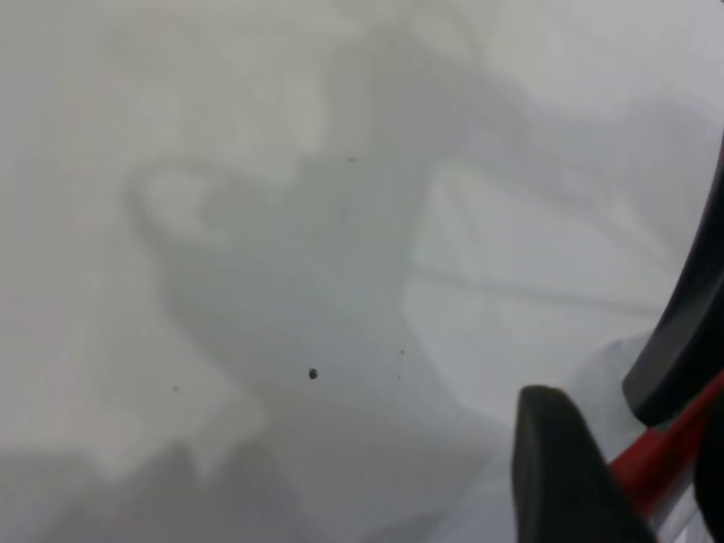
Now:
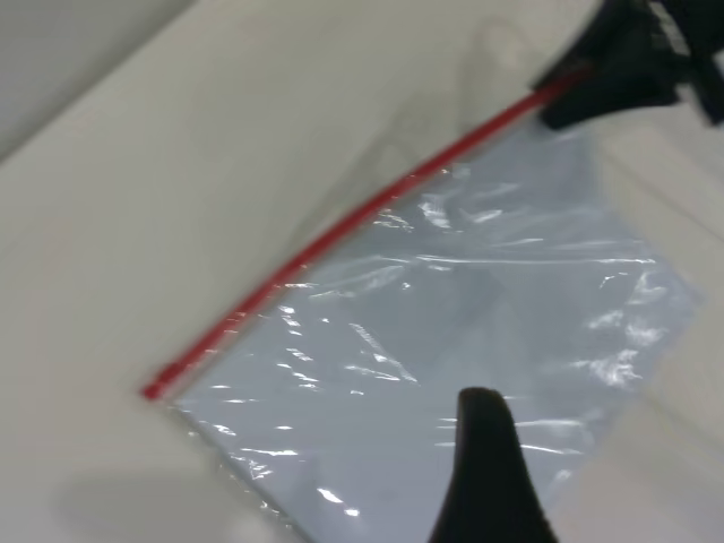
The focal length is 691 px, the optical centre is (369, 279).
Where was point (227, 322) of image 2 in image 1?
out of view
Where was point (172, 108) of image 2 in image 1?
out of view
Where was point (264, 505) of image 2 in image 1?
out of view
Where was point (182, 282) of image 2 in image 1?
out of view
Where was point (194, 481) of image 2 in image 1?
out of view
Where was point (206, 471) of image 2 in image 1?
out of view
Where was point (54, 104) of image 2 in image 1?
out of view
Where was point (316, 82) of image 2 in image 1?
out of view
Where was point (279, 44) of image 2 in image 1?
out of view
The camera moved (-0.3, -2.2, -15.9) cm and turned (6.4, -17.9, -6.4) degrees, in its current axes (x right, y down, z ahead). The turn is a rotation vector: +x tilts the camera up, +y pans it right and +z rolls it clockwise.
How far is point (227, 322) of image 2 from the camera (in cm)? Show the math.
Same point in image 1: out of view, so can't triangulate
Depth by eye ≈ 42.3 cm
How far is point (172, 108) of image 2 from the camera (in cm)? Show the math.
Same point in image 1: out of view, so can't triangulate
Depth by eye ≈ 45.5 cm
